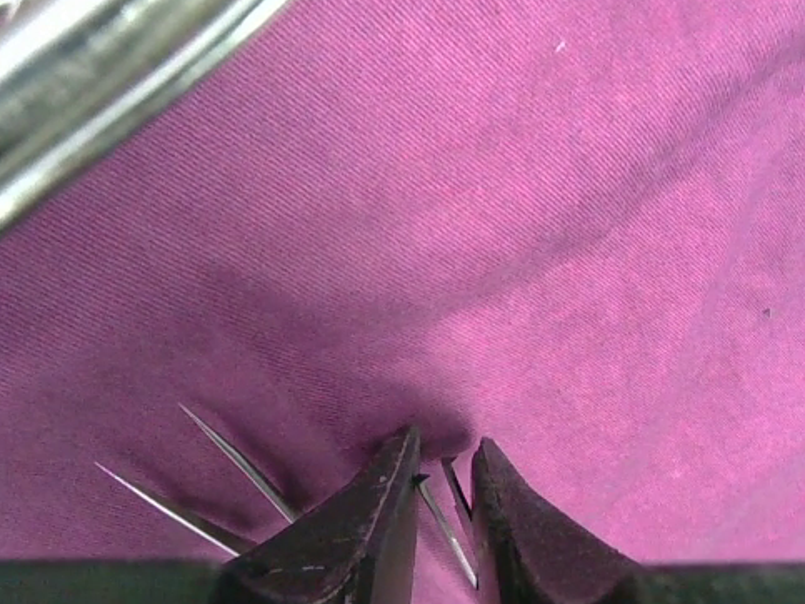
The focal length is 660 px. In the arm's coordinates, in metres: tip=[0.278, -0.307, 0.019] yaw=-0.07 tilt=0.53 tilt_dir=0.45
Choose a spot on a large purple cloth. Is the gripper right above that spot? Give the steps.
Large purple cloth: at (645, 224)
Spot straight below the gripper: (438, 442)
Offset right in the picture ≈ 0.051 m
Offset up in the picture ≈ 0.044 m
Picture right, in the arm's axes = (cos(yaw), sin(yaw)) = (cos(-0.07), sin(-0.07)) = (0.998, -0.070)
Picture up, in the arm's axes = (-sin(yaw), cos(yaw)) = (0.070, 0.998)
Move = offset right × picture right + offset up × picture up = 0.051 × (0.998, -0.070) + 0.044 × (0.070, 0.998) = (0.054, 0.040) m
Target = tip + move = (0.278, -0.307) + (0.054, 0.040) = (0.332, -0.267) m
Distance to move = √(0.054² + 0.040²) = 0.067 m
Lined up (within 0.02 m)? 0.067 ≥ 0.02, so no
